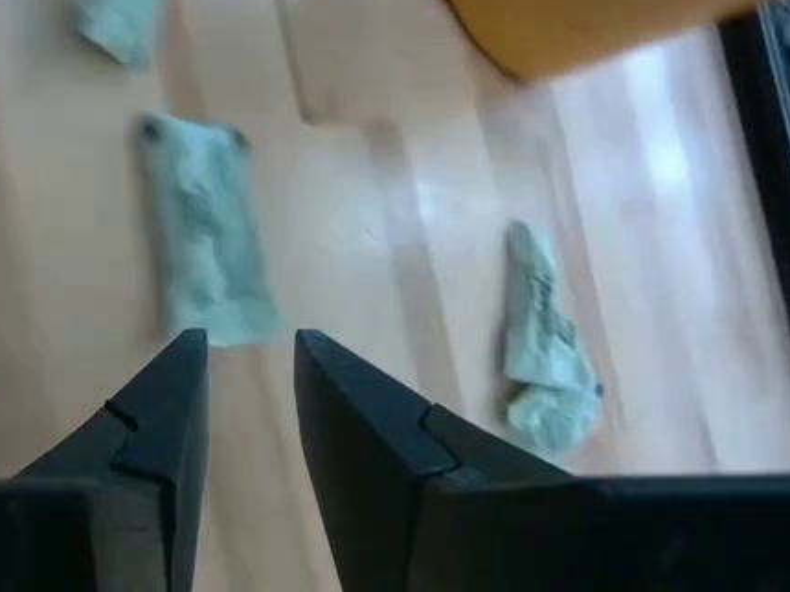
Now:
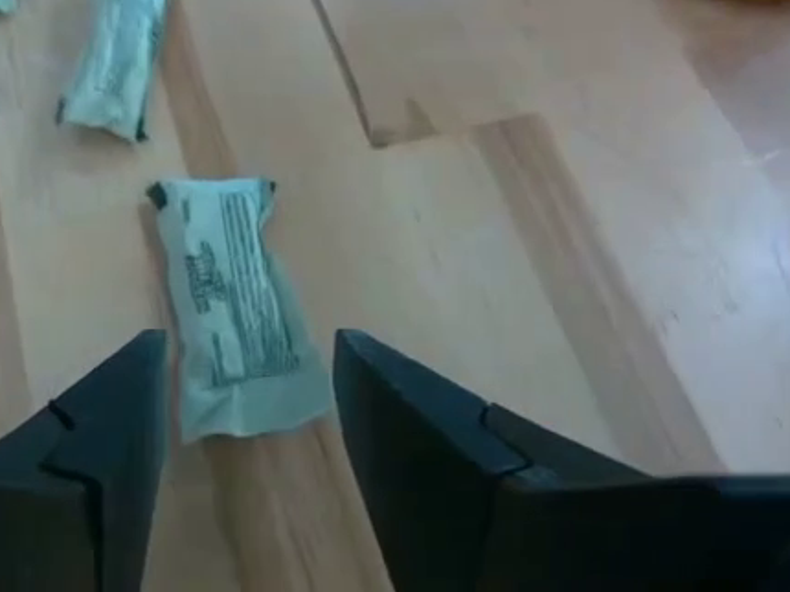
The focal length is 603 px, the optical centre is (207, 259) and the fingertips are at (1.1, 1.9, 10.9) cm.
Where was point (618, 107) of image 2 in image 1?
[438, 126]
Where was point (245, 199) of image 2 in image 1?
[226, 149]
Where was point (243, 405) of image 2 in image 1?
[220, 324]
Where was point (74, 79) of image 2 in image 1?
out of view
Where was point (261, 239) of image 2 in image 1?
[238, 187]
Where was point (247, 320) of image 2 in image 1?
[224, 254]
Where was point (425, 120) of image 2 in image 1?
[338, 107]
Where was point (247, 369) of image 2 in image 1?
[224, 295]
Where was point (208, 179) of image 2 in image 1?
[191, 121]
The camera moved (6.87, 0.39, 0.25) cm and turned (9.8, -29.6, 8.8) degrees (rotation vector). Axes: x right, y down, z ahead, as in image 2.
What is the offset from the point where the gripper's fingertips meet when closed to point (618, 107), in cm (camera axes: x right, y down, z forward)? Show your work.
In image 1: (438, 126)
Lens distortion: small
Corrected for the turn = (438, 126) rotated by (-9.8, 29.6, -8.8) degrees = (887, 121)
Disparity in x = 887 - 618 = 269 px
Pixels from centre = 887 - 207 = 680 px
Depth = (focal length · move right - pixels from centre · move ahead) / disparity = (603 · 6.87 - 680 · 0.25) / 269 = (4142.61 - 170) / 269 = 3972.61 / 269 = 14.8 cm
Right of the camera = (x - centre x) · depth / focal length = (618 - 207) · 14.8 / 603 = 10.1 cm
Down from the camera = (y - centre y) · depth / focal length = (107 - 259) · 14.8 / 603 = -3.7 cm
Offset = (right, down, depth) - fingertips = (10.1, -3.7, 14.8) - (1.1, 1.9, 10.9) = (9.0, -5.6, 3.9) cm
Would closing now pinch that exact spot? no
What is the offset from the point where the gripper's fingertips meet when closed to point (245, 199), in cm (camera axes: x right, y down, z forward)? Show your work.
In image 1: (226, 149)
Lens distortion: small
Corrected for the turn = (226, 149) rotated by (-9.8, 29.6, -8.8) degrees = (558, 218)
Disparity in x = 558 - 245 = 313 px
Pixels from centre = 558 - 207 = 351 px
Depth = (focal length · move right - pixels from centre · move ahead) / disparity = (603 · 6.87 - 351 · 0.25) / 313 = (4142.61 - 87.75) / 313 = 4054.86 / 313 = 13.0 cm
Right of the camera = (x - centre x) · depth / focal length = (245 - 207) · 13.0 / 603 = 0.8 cm
Down from the camera = (y - centre y) · depth / focal length = (199 - 259) · 13.0 / 603 = -1.3 cm
Offset = (right, down, depth) - fingertips = (0.8, -1.3, 13.0) - (1.1, 1.9, 10.9) = (-0.3, -3.2, 2.1) cm
Would closing now pinch that exact spot? no
